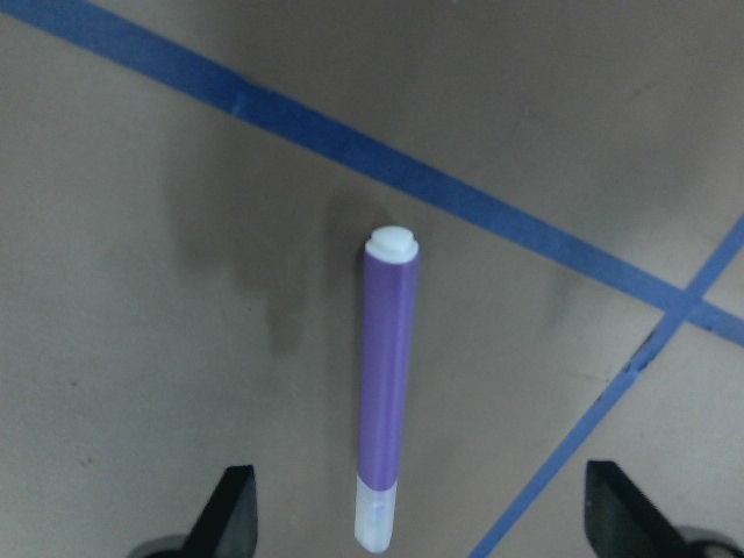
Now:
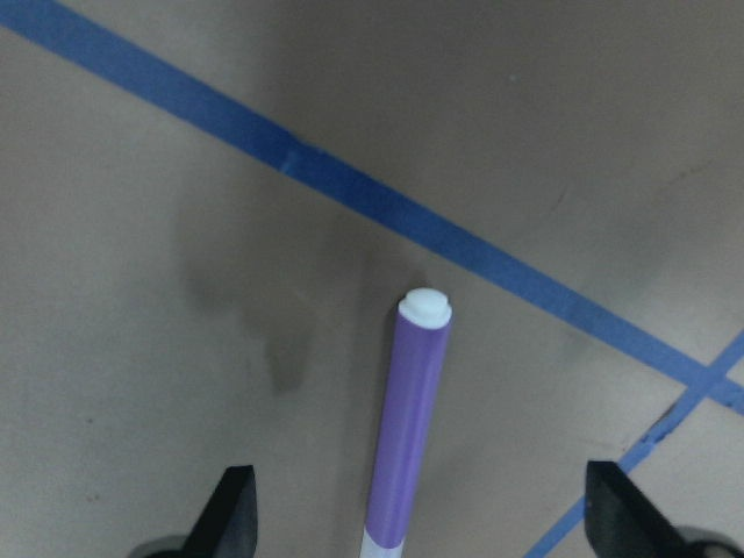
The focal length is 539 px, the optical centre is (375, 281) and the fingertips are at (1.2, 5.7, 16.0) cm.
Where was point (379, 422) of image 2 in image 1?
[359, 366]
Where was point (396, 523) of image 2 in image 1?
[387, 466]
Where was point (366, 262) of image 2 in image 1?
[328, 202]
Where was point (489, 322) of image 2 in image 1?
[460, 258]
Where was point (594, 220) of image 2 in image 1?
[553, 145]
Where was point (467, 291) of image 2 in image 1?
[433, 226]
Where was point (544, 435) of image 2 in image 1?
[527, 370]
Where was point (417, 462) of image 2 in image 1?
[401, 402]
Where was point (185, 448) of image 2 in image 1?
[172, 405]
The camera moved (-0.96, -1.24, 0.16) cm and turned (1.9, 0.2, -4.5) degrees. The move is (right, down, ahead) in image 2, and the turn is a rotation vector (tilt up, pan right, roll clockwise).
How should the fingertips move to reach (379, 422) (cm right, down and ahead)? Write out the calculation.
Same point in image 1: (359, 366)
Lens distortion: small
With the camera's turn undone = (359, 366) rotated by (-1.9, -0.2, 4.5) degrees = (350, 383)
Shift in y = 383 − 422 = -39 px
Pixels from centre = 383 − 281 = 102 px
Depth = (focal length × move down − pixels from centre × move ahead) ÷ shift = (539 × (-1.24) − 102 × 0.16) ÷ (-39) = (-668.36 − 16.32) ÷ (-39) = -684.68 ÷ (-39) = 17.6 cm
Right of the camera = (x − centre x) × depth ÷ focal length = (379 − 375) × 17.6 ÷ 539 = 0.1 cm
Down from the camera = (y − centre y) × depth ÷ focal length = (422 − 281) × 17.6 ÷ 539 = 4.6 cm
Offset = (right, down, depth) − fingertips = (0.1, 4.6, 17.6) − (1.2, 5.7, 16.0) = (-1.1, -1.1, 1.6) cm
Between the fingers? no
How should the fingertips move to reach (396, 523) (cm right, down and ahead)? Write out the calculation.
Same point in image 1: (387, 466)
Lens distortion: small
With the camera's turn undone = (387, 466) rotated by (-1.9, -0.2, 4.5) degrees = (370, 486)
Shift in y = 486 − 523 = -37 px
Pixels from centre = 486 − 281 = 205 px
Depth = (focal length × move down − pixels from centre × move ahead) ÷ shift = (539 × (-1.24) − 205 × 0.16) ÷ (-37) = (-668.36 − 32.8) ÷ (-37) = -701.16 ÷ (-37) = 19.0 cm
Right of the camera = (x − centre x) × depth ÷ focal length = (396 − 375) × 19.0 ÷ 539 = 0.7 cm
Down from the camera = (y − centre y) × depth ÷ focal length = (523 − 281) × 19.0 ÷ 539 = 8.5 cm
Offset = (right, down, depth) − fingertips = (0.7, 8.5, 19.0) − (1.2, 5.7, 16.0) = (-0.5, 2.8, 3.0) cm
Between the fingers? no
